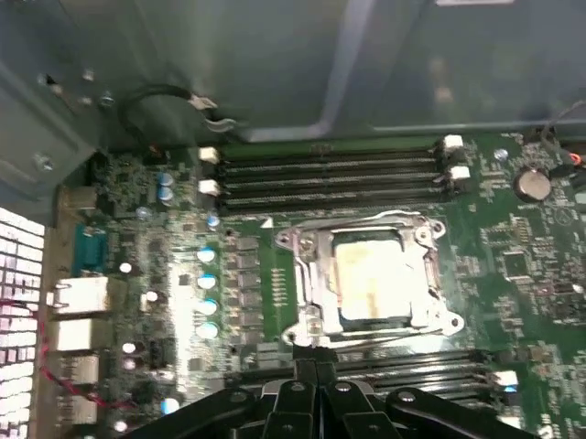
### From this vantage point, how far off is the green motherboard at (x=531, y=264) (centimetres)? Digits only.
22.1

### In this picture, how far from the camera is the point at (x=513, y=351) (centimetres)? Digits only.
20.8

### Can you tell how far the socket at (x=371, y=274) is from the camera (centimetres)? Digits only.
20.6

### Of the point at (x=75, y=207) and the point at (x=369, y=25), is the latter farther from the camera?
nope

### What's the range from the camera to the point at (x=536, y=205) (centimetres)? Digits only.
23.1

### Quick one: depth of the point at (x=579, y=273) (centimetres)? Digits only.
22.1

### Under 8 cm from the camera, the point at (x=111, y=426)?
nope

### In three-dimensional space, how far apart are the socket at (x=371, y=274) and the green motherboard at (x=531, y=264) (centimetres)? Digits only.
10.4

